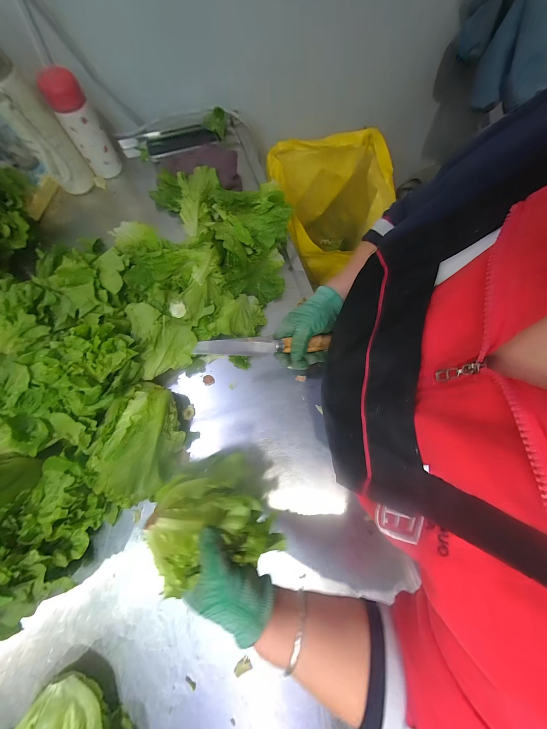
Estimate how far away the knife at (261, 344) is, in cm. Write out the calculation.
Opposite edges: (193, 349), (329, 344)
Physical size across the view ≈ 19.4 cm
Apparent size = √((329 − 193)² + (349 − 344)²) = 136 px
Focal length ≈ 250 px
Distance = focal length × physical size / apparent size = 250 × 19.4 / 136 = 35.7 cm
